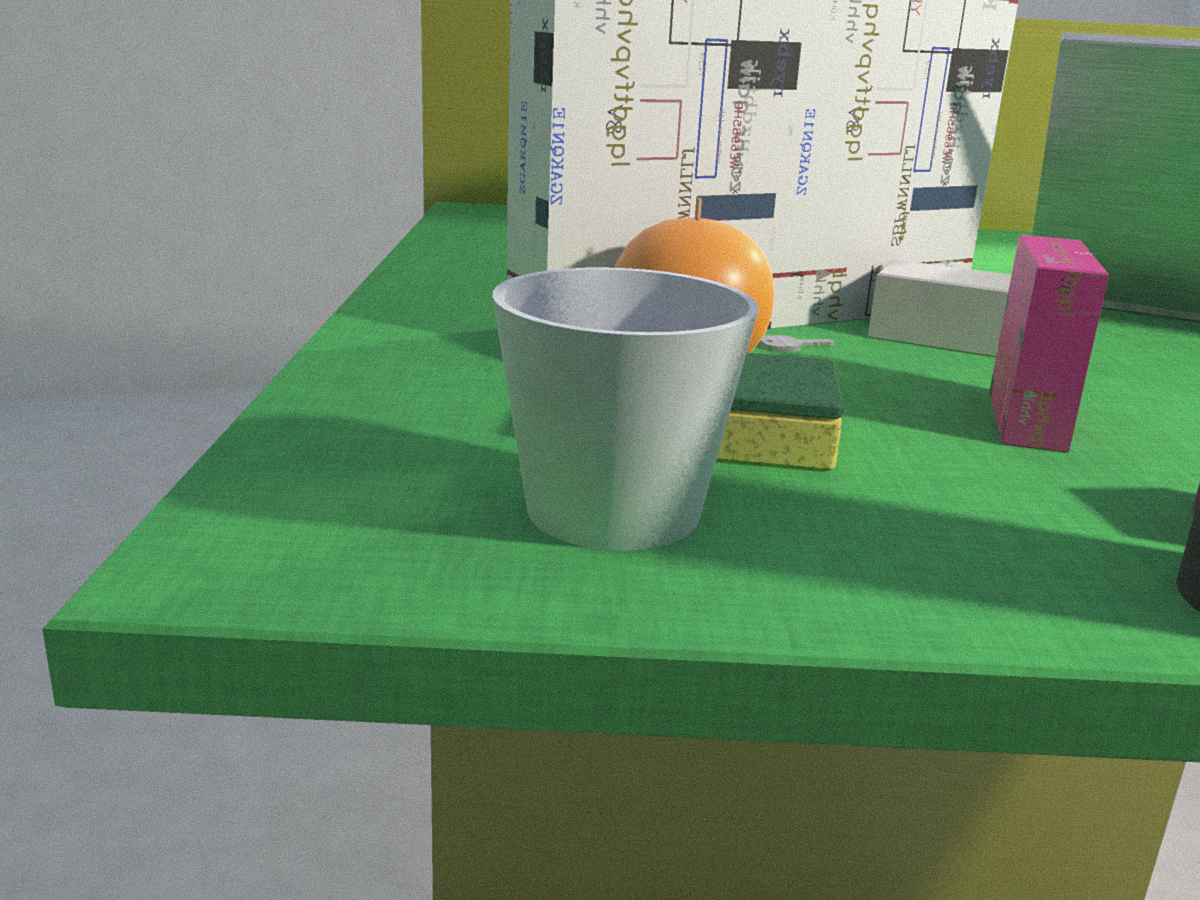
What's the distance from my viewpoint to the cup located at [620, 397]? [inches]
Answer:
approx. 13.3 inches
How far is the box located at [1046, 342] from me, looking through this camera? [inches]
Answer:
approx. 18.0 inches
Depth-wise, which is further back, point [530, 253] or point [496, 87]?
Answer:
point [496, 87]
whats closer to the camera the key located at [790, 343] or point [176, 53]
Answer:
the key located at [790, 343]
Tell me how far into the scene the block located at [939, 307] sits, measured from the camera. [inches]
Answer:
approx. 23.8 inches
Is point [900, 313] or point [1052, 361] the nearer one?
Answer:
point [1052, 361]
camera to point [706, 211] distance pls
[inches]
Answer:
approx. 23.1 inches
